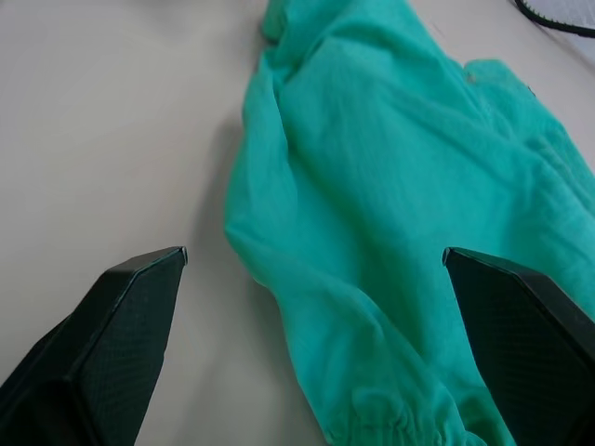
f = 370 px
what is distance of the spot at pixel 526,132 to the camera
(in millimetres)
226 millimetres
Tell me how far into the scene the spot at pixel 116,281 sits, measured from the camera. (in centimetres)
7.1 centimetres
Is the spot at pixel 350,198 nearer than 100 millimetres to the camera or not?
No
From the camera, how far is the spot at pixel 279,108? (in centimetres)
15.8 centimetres
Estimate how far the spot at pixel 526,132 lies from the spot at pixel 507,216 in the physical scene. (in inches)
3.4 inches
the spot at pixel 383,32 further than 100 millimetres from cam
Yes
